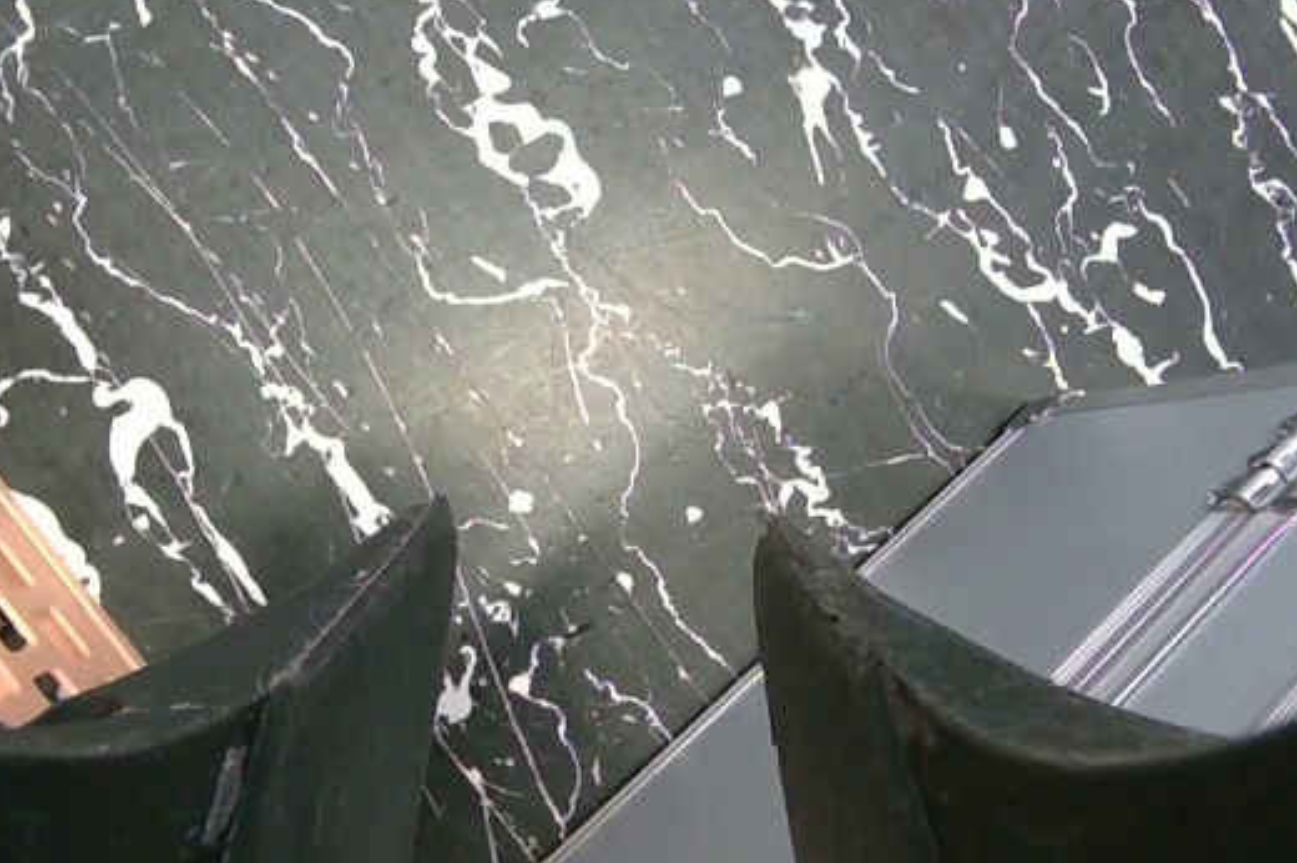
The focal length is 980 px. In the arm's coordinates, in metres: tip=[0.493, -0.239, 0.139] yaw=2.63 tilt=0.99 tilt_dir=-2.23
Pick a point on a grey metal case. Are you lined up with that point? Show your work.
Grey metal case: at (1263, 525)
Where the gripper would land, going straight down: (510, 528)
Gap right in the image ≈ 0.119 m
Gap up in the image ≈ 0.002 m
Image right, in the arm's axes = (cos(yaw), sin(yaw)) = (cos(2.63), sin(2.63)) = (-0.872, 0.490)
Image up, in the arm's axes = (-sin(yaw), cos(yaw)) = (-0.490, -0.872)
Move = gap right × image right + gap up × image up = 0.119 × (-0.872, 0.490) + 0.002 × (-0.490, -0.872) = (-0.105, 0.057) m
New position = tip + move = (0.493, -0.239) + (-0.105, 0.057) = (0.388, -0.182) m
Length of the move = √((-0.105)² + 0.057²) = 0.119 m
Lined up (within 0.02 m)? 0.119 ≥ 0.02, so no
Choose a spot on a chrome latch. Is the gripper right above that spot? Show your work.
Chrome latch: at (1290, 475)
Where the gripper would land, going straight down: (510, 528)
Gap right in the image ≈ 0.128 m
Gap up in the image ≈ 0.011 m
Image right, in the arm's axes = (cos(yaw), sin(yaw)) = (cos(2.63), sin(2.63)) = (-0.872, 0.490)
Image up, in the arm's axes = (-sin(yaw), cos(yaw)) = (-0.490, -0.872)
Move = gap right × image right + gap up × image up = 0.128 × (-0.872, 0.490) + 0.011 × (-0.490, -0.872) = (-0.117, 0.053) m
New position = tip + move = (0.493, -0.239) + (-0.117, 0.053) = (0.376, -0.186) m
Length of the move = √((-0.117)² + 0.053²) = 0.128 m
Lined up (within 0.02 m)? 0.128 ≥ 0.02, so no
